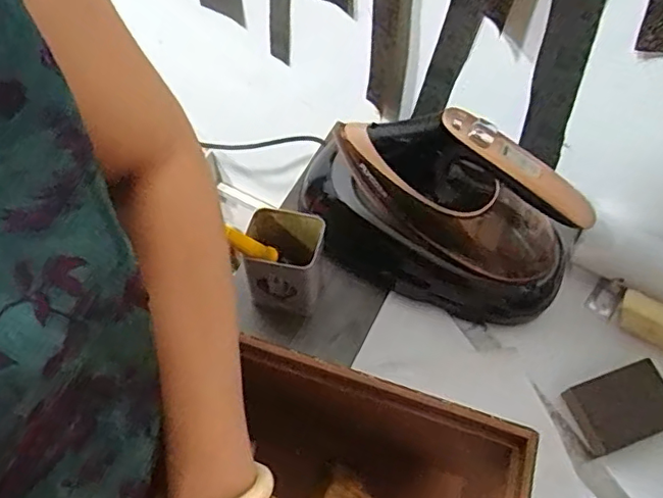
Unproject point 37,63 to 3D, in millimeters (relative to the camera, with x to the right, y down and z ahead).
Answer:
(-106, -67, 210)

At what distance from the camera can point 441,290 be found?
2.120 ft

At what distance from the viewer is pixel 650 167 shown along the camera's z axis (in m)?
0.62

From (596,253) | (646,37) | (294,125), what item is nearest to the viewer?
(646,37)

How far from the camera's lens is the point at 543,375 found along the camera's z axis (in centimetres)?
61.8

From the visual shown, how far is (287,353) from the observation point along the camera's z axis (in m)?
0.41

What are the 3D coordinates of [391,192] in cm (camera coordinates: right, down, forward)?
(6.0, -5.7, 58.9)

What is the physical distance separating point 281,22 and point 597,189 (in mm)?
415

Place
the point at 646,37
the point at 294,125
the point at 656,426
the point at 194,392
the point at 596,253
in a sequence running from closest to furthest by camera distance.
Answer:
the point at 194,392
the point at 646,37
the point at 656,426
the point at 596,253
the point at 294,125

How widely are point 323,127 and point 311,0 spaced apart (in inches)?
6.69

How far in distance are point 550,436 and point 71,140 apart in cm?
54.6

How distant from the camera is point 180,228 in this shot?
1.167ft

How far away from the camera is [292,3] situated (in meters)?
0.66

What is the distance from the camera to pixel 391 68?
65.5 centimetres

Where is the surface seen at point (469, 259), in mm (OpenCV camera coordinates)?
(143, 11, 604)

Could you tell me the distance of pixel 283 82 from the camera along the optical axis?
75.2 cm

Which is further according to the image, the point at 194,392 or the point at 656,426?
the point at 656,426

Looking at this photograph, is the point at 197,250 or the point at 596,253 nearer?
the point at 197,250

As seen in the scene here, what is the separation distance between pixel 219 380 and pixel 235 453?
47mm

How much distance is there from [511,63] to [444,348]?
0.31 m

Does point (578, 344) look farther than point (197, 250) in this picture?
Yes

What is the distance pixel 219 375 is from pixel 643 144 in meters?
0.49

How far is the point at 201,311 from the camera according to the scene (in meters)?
0.37
